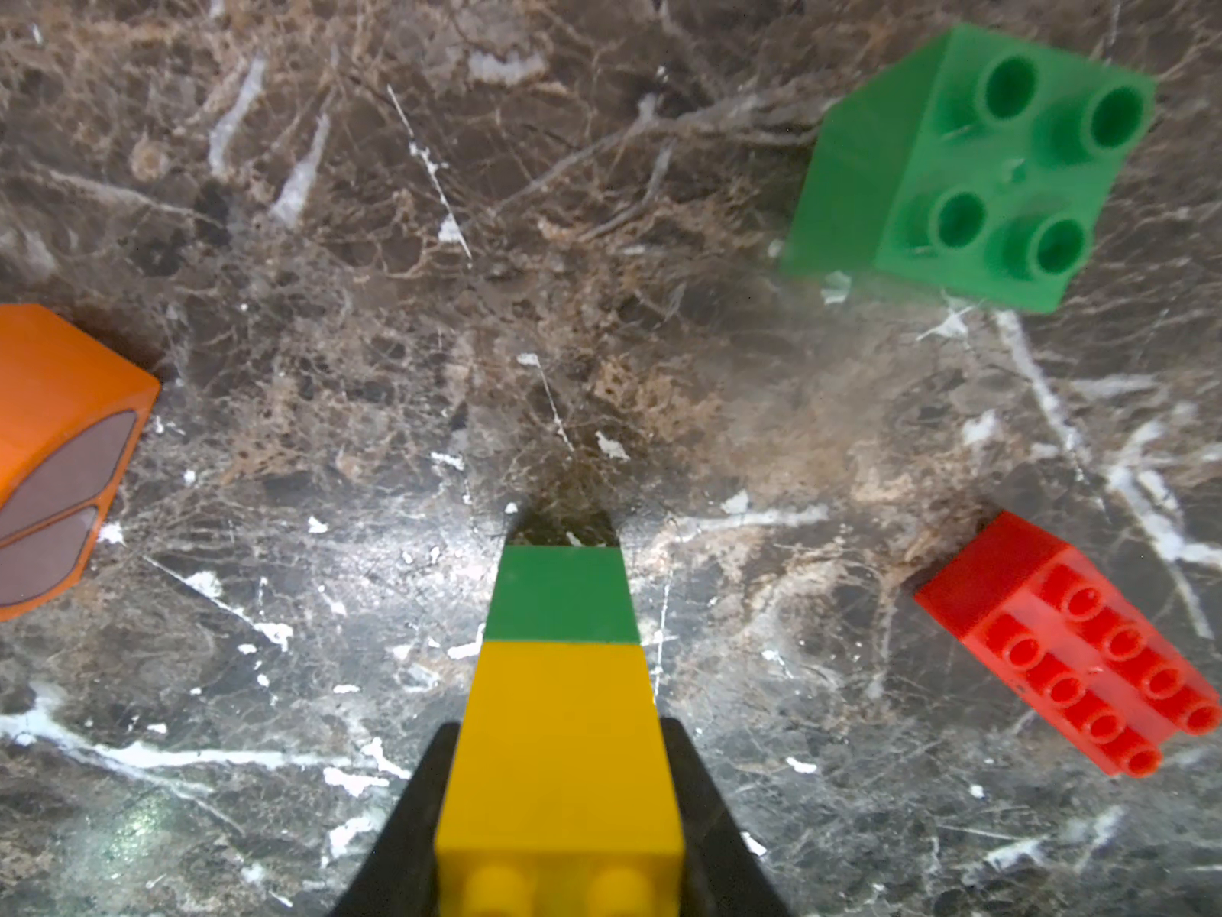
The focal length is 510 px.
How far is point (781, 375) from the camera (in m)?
0.124
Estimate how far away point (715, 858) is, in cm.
6.3
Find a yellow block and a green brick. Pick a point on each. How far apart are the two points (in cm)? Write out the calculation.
Yellow block: at (559, 838), depth ≈ 6.5 cm
Green brick: at (967, 157), depth ≈ 7.6 cm
Difference in the image plane ≈ 10.5 cm
Depth difference = 7.6 − 6.5 = 1.1 cm
Straight-line distance = √(difference in the image plane² + depth difference²) = √(10.5² + 1.1²) = 10.6 cm
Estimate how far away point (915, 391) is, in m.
0.125
